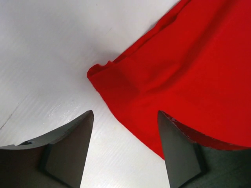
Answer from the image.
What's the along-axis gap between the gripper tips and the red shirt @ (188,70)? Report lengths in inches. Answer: 2.9 inches
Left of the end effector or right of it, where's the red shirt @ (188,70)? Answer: right
